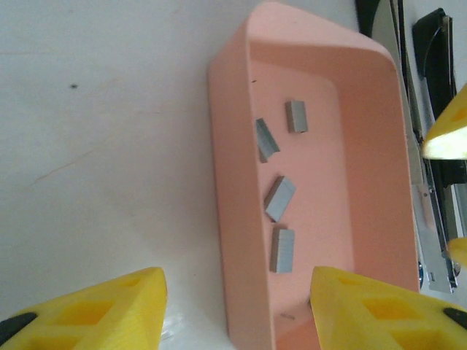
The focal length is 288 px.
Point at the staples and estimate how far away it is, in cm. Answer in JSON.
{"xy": [280, 198], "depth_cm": 17.0}
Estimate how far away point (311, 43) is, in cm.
16.3
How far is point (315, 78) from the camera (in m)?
0.205
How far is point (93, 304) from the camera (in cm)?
7.2
